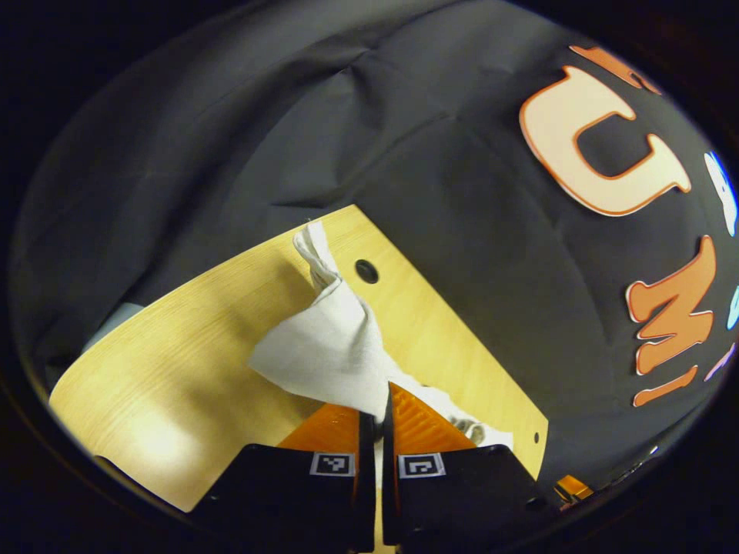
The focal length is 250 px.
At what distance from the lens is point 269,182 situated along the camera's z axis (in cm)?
42.1

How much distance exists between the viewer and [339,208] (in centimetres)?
54.5

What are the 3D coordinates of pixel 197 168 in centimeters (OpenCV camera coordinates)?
(-33.8, -24.3, 34.8)

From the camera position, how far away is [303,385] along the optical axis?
123mm

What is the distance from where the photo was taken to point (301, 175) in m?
0.428

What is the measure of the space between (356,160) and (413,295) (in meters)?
0.342

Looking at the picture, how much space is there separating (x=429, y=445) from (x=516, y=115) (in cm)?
52.0

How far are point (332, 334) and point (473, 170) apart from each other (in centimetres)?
42.3

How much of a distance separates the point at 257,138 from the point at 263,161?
58 millimetres

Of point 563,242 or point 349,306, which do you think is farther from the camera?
point 563,242

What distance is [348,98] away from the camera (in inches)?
12.86

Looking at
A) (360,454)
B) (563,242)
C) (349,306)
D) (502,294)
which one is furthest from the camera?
(502,294)

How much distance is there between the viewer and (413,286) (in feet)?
1.806

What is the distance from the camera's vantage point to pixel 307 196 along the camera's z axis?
46.6cm

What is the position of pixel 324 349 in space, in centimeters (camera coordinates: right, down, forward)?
(-2.8, 5.0, 14.2)

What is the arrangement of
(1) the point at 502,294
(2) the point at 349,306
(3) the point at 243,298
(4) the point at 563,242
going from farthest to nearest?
(1) the point at 502,294 > (4) the point at 563,242 > (3) the point at 243,298 > (2) the point at 349,306

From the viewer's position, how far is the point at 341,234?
493 millimetres

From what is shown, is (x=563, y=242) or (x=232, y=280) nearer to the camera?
(x=232, y=280)

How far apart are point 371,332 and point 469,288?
444 millimetres

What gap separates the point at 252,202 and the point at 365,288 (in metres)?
0.303

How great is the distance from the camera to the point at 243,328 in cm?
26.6

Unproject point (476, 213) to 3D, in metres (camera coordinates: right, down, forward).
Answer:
(0.210, -0.144, 0.441)

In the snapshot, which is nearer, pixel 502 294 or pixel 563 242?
pixel 563 242
